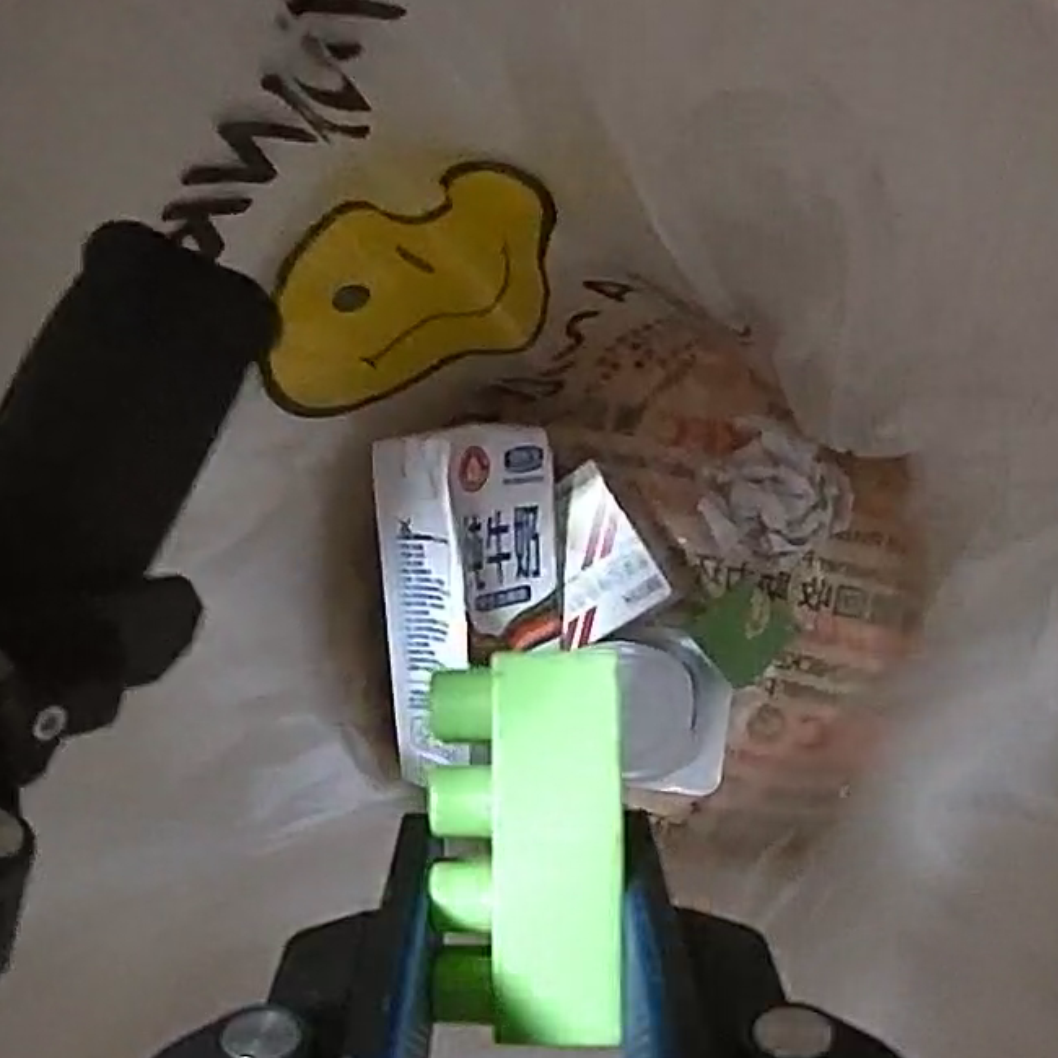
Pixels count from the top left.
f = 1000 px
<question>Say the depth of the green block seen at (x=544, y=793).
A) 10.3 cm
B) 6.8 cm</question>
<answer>A</answer>
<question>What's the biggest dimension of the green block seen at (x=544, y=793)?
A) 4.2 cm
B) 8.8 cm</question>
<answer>A</answer>
